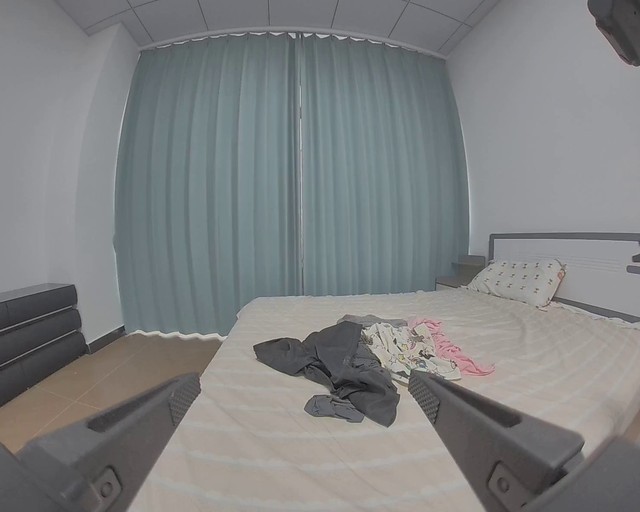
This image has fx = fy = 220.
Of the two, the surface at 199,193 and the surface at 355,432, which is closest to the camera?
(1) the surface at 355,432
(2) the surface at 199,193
1
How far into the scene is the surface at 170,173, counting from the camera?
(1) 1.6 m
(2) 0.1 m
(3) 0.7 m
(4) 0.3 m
1
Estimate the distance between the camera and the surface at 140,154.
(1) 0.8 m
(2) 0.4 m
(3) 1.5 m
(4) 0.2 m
3
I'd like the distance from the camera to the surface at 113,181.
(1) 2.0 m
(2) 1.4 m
2
